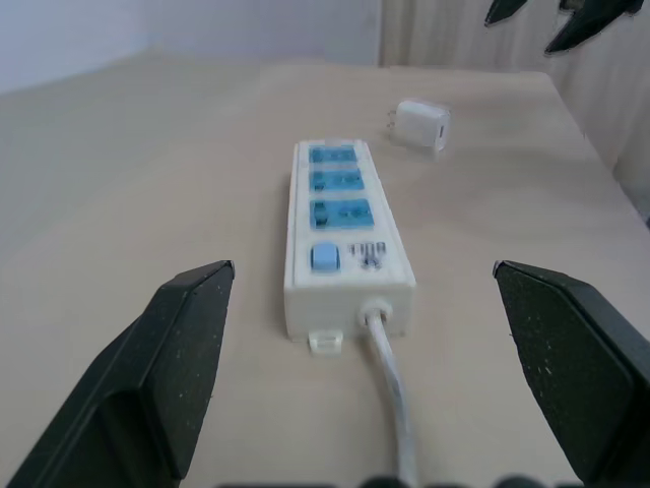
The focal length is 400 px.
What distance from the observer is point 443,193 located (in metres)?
0.308

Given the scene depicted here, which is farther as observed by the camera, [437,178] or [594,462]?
[437,178]

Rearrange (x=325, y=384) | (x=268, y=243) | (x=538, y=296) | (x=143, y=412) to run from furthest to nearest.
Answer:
(x=268, y=243) > (x=325, y=384) > (x=538, y=296) > (x=143, y=412)

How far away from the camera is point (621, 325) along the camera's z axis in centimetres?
6.6

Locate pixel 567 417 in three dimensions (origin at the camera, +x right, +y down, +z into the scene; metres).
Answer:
(0.045, 0.032, 0.073)

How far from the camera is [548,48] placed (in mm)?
295

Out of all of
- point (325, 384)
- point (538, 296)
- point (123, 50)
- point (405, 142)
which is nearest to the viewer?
point (538, 296)

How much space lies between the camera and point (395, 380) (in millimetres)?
157

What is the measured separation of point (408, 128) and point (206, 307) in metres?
0.321

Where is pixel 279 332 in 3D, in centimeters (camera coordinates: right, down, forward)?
(-2.2, 4.2, 19.3)

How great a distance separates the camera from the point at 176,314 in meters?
0.069

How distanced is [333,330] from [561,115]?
429 millimetres

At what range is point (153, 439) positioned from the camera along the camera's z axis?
2.48 inches

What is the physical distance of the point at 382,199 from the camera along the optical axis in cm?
22.2

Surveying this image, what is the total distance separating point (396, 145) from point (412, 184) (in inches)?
3.35

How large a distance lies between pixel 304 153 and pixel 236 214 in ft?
0.214

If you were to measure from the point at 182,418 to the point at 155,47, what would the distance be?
1006mm

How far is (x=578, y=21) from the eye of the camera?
27.7 cm

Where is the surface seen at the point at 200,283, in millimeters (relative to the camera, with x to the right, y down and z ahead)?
(-25, 8, 81)

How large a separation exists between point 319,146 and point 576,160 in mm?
242

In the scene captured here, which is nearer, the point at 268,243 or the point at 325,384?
the point at 325,384

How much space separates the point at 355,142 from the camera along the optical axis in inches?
11.26

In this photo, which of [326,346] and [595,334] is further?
[326,346]
